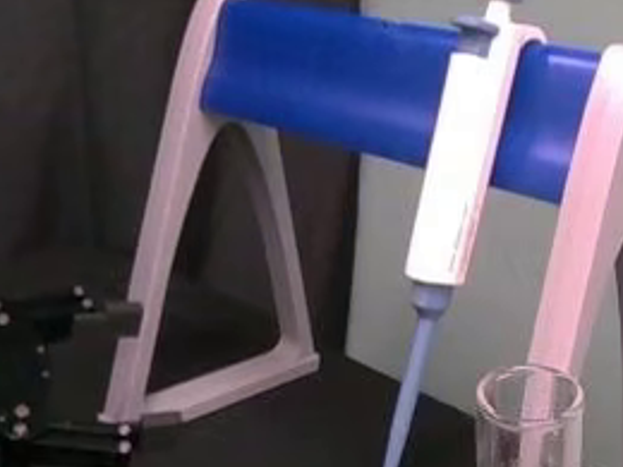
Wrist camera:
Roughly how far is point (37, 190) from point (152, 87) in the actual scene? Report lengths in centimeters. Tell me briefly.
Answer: I'd say 14.7 cm.
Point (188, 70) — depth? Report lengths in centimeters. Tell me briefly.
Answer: Looks like 58.1 cm.
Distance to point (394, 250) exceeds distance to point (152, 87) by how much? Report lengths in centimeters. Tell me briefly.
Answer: Looks like 14.6 cm.
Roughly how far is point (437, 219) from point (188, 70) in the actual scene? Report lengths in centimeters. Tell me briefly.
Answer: Best guess: 22.9 cm.
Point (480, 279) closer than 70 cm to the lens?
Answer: No.
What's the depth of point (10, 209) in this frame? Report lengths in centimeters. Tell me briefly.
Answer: Around 92.8 cm.
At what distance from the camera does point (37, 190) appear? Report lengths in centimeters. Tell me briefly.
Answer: The depth is 93.5 cm.
